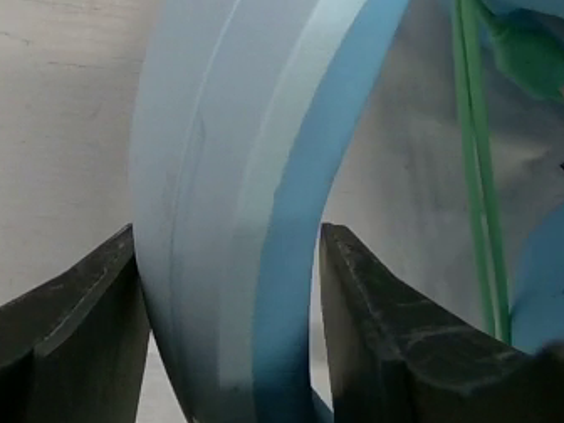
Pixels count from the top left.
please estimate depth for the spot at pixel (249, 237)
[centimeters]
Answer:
9.6 centimeters or so.
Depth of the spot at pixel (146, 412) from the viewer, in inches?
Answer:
It's about 8.1 inches away.
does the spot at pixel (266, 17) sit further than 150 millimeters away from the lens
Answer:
nope
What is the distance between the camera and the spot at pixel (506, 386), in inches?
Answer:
Roughly 1.7 inches.
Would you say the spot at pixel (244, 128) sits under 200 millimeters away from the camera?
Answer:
yep
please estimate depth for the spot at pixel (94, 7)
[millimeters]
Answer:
Somewhere near 178 millimeters.
